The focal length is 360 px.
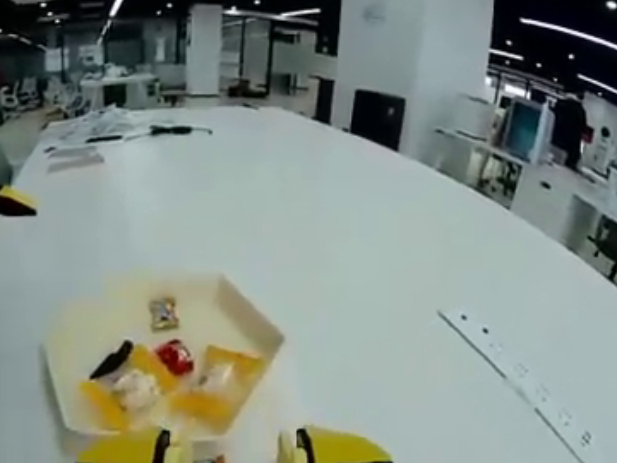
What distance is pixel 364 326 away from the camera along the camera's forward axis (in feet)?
1.300

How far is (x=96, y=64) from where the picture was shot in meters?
5.446

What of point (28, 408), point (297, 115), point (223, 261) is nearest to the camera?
point (28, 408)

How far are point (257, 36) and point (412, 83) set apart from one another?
4.675m

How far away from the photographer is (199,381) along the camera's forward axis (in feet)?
0.846

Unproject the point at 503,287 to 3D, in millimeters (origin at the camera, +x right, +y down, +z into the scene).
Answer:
(325, 79, 533)

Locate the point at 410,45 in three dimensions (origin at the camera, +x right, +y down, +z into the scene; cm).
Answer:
(87.9, -150.0, 258.8)

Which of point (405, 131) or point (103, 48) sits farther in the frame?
point (103, 48)

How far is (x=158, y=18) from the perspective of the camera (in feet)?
18.409

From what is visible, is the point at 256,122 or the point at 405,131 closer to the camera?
the point at 256,122

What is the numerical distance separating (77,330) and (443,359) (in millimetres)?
384

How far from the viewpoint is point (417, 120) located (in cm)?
277.3

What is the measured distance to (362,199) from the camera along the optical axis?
760mm

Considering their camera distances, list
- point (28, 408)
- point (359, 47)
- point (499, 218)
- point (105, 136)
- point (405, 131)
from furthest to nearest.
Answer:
point (359, 47) → point (405, 131) → point (105, 136) → point (499, 218) → point (28, 408)

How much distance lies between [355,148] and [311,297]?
0.889 meters

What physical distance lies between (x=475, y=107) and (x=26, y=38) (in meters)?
7.210

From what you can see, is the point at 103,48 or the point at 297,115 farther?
the point at 103,48

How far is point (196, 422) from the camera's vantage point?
0.782 ft

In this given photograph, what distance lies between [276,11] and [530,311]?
7.216 m

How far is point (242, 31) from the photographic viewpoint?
6067mm

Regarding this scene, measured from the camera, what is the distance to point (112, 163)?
789 millimetres

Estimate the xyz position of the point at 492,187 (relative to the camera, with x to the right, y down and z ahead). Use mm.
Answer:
(1830, -467, 3241)

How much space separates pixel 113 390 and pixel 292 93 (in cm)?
669.1
